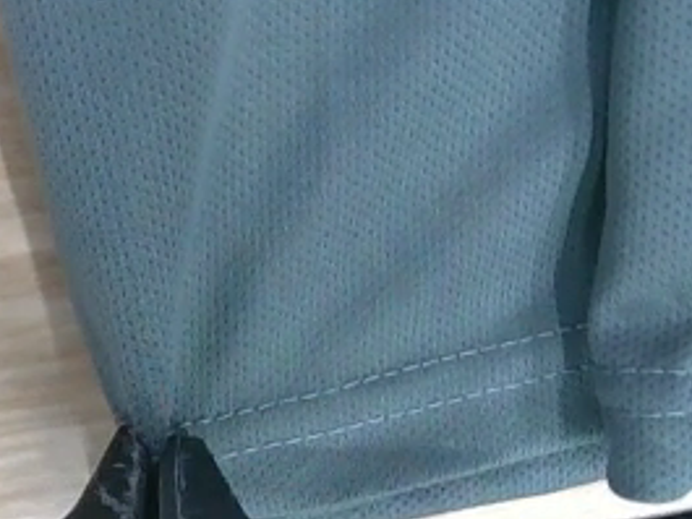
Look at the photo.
point x=413, y=348 range from camera ... 158 mm
point x=661, y=285 range from camera ... 161 mm
point x=471, y=186 range from camera ... 153 mm
point x=74, y=254 range from camera ... 133 mm
